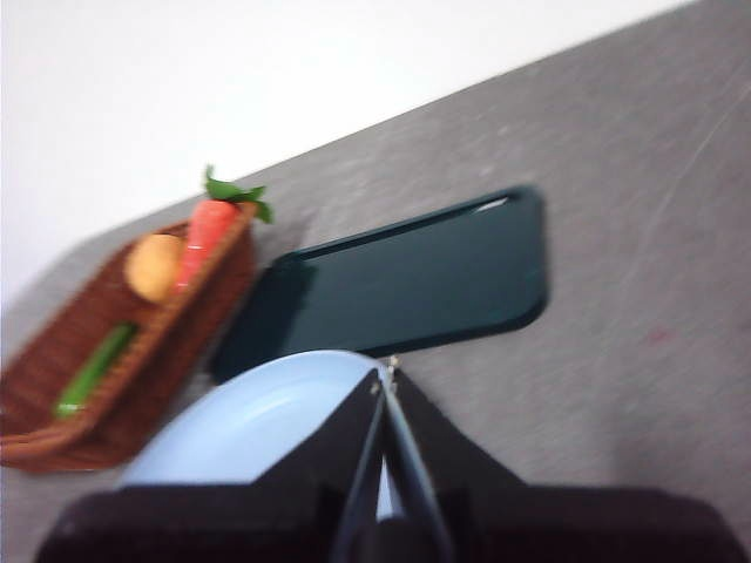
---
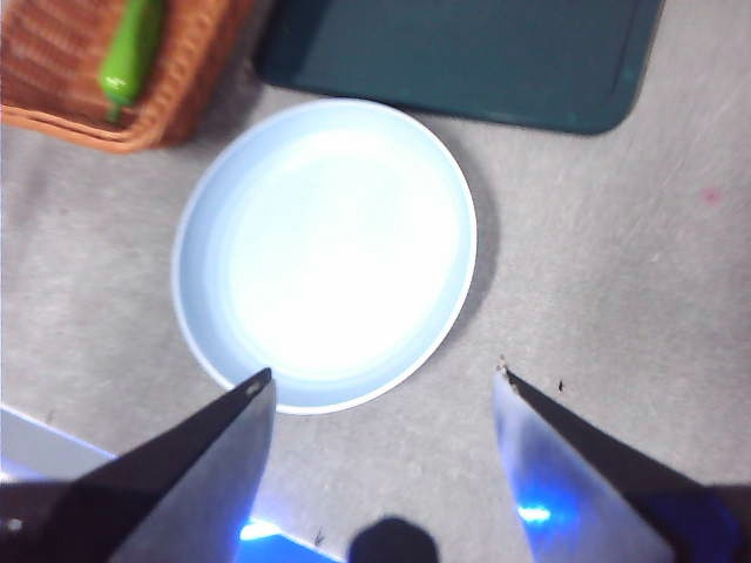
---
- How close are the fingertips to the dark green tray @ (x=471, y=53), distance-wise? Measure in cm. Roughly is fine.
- 29 cm.
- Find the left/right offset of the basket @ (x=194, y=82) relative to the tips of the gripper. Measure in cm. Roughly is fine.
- Left 13 cm.
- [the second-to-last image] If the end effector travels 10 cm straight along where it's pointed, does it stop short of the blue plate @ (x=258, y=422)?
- Yes.
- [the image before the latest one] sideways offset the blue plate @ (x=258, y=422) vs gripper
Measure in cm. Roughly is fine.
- Left 8 cm.
